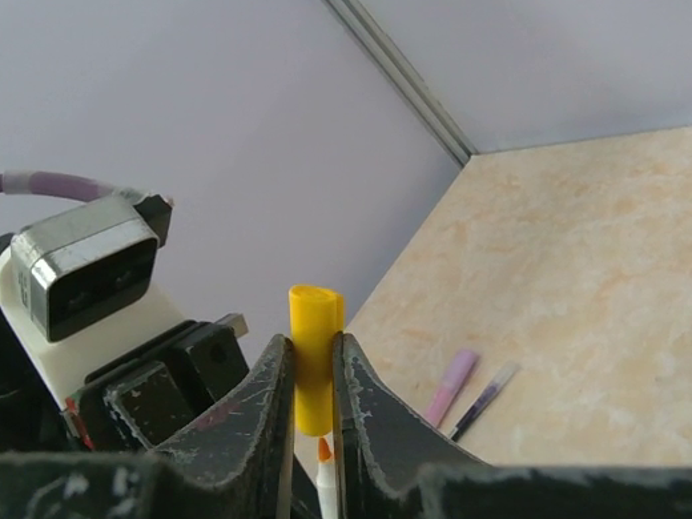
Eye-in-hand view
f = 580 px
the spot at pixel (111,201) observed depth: 20 cm
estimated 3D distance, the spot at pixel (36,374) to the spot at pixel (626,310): 47 cm
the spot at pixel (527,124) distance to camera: 82 cm
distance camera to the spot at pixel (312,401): 14 cm
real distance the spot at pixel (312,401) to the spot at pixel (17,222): 67 cm
